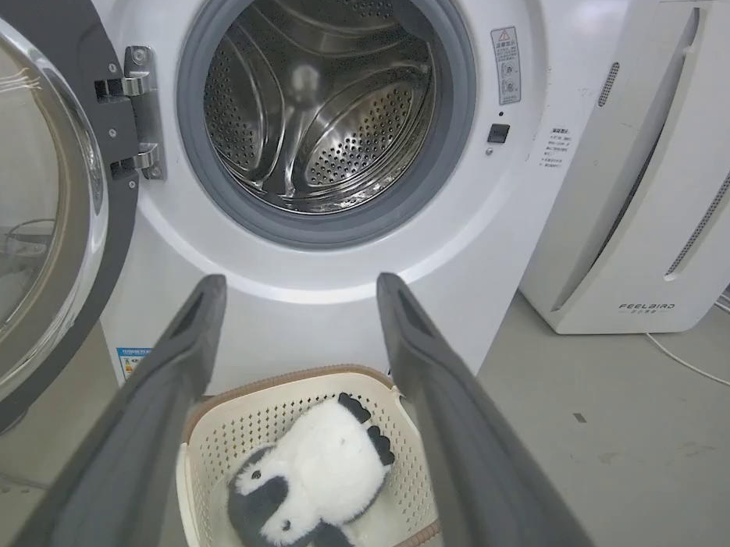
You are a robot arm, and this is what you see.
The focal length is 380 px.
Tell me the distance between the spot at (209, 467) and the black-and-white plush panda seen at (312, 476).
a. 146 mm b. 71 mm

a

How far does the black-and-white plush panda seen at (312, 476) lie from the point of view of this shot?
a. 945 mm b. 459 mm c. 4009 mm d. 1947 mm

b

Let me know the depth of the spot at (443, 265).
a. 150 mm b. 356 mm c. 548 mm d. 231 mm

c

